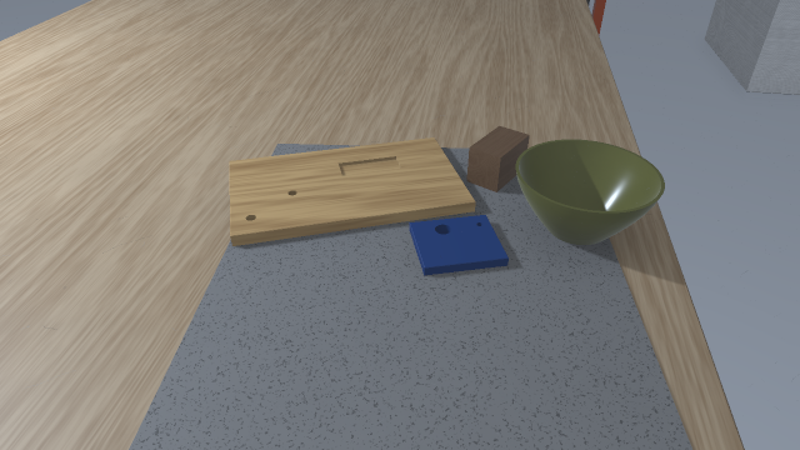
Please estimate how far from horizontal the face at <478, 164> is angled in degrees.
90
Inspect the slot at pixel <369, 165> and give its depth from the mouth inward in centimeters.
0.3
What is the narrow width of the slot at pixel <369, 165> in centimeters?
2.5
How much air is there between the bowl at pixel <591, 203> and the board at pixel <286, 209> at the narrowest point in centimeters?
4.6
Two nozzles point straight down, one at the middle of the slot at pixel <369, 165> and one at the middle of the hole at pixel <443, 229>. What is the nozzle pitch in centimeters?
12.3
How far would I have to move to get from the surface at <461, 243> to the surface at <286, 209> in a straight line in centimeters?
15.8
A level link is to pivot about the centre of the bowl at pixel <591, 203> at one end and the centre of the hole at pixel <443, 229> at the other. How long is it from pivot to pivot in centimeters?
11.9
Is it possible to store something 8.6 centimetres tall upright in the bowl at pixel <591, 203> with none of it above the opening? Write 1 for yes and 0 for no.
0
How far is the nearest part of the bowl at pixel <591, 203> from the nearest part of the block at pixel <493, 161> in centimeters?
2.9
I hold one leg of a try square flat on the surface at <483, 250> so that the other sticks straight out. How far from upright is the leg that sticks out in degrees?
0
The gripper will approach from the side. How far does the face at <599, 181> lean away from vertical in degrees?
33
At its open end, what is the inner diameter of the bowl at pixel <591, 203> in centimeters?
11.3
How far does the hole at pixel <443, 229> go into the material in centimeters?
0.6
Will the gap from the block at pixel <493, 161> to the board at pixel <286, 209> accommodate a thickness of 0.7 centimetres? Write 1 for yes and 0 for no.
1
